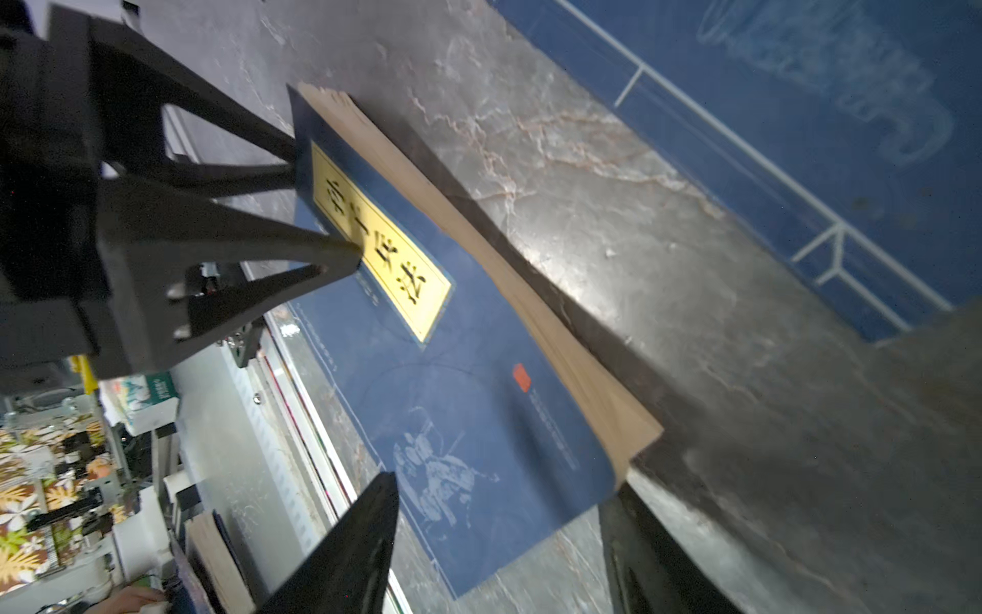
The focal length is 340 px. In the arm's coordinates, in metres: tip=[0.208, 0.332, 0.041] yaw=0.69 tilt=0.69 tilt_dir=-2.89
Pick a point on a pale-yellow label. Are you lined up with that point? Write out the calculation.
Pale-yellow label: at (414, 282)
Spot straight below the gripper: (532, 457)
Offset right in the image ≈ -0.051 m
Offset up in the image ≈ 0.048 m
Image right, in the arm's axes = (cos(yaw), sin(yaw)) = (cos(0.69), sin(0.69)) = (0.771, 0.637)
Image up, in the arm's axes = (-sin(yaw), cos(yaw)) = (-0.637, 0.771)
Move = offset right × image right + offset up × image up = -0.051 × (0.771, 0.637) + 0.048 × (-0.637, 0.771) = (-0.070, 0.005) m
New position = tip + move = (0.208, 0.332) + (-0.070, 0.005) = (0.138, 0.337) m
Distance to move = √((-0.070)² + 0.005²) = 0.070 m
Lined up (within 0.02 m)? 0.070 ≥ 0.02, so no
